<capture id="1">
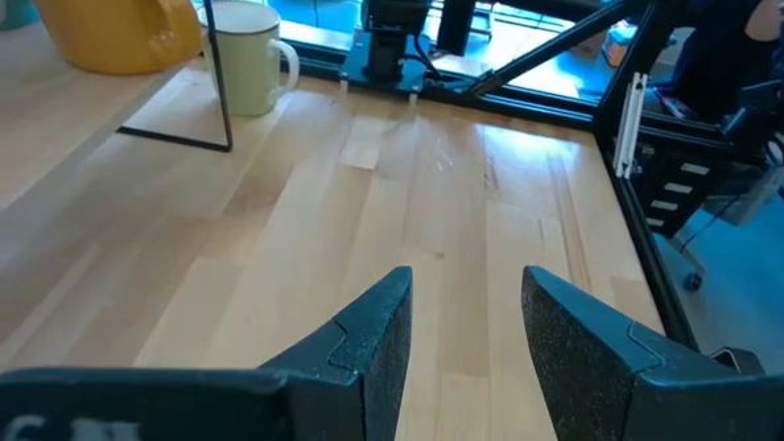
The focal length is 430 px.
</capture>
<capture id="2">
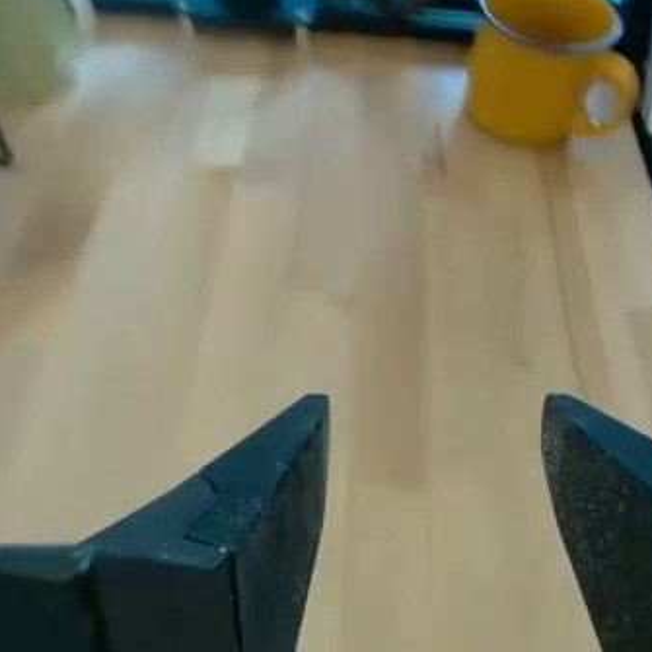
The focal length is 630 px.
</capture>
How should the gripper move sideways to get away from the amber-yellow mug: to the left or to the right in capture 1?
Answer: right
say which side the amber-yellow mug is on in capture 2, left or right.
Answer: right
